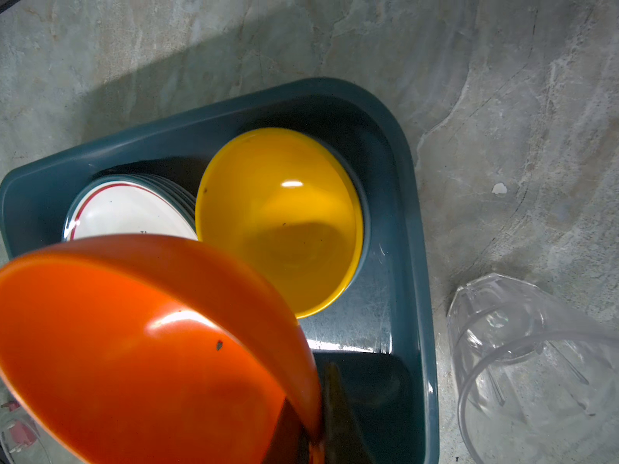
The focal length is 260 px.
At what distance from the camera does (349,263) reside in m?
0.153

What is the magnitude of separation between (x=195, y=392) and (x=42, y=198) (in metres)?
0.248

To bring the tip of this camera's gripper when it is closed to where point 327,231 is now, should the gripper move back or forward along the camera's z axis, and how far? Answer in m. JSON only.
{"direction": "forward", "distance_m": 0.079}

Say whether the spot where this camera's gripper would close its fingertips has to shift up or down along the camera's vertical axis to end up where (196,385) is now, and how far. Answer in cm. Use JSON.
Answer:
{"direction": "down", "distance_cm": 1.8}

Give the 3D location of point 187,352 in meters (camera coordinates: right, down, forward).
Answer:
(-0.057, 0.053, 0.124)

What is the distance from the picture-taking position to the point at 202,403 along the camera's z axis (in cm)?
12.3

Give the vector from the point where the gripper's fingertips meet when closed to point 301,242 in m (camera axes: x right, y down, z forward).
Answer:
(-0.006, -0.042, 0.089)

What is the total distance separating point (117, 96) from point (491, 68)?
324mm

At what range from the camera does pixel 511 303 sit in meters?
0.185

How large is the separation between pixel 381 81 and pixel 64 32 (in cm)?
32.3

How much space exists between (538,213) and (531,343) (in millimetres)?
89

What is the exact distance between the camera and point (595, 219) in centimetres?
16.1

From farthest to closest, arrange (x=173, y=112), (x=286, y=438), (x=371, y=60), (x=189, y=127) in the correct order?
(x=173, y=112) → (x=371, y=60) → (x=189, y=127) → (x=286, y=438)

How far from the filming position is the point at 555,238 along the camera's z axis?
0.170m

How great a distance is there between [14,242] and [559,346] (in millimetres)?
454

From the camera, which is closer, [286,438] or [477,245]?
[286,438]

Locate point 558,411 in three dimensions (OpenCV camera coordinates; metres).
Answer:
(0.183, 0.124, 0.189)

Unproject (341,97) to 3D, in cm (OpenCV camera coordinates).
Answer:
(1.6, -6.1, 12.6)

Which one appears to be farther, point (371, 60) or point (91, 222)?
point (91, 222)

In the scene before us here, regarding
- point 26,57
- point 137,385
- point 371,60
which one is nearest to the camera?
point 137,385

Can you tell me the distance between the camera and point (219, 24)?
0.703ft

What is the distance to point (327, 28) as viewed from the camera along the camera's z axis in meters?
0.189

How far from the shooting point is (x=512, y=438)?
0.204 metres

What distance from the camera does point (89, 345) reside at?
0.354ft

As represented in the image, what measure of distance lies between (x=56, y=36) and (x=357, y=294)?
0.386 m

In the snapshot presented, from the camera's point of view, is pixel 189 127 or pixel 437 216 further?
pixel 437 216

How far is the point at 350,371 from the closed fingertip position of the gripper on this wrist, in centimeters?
15.6
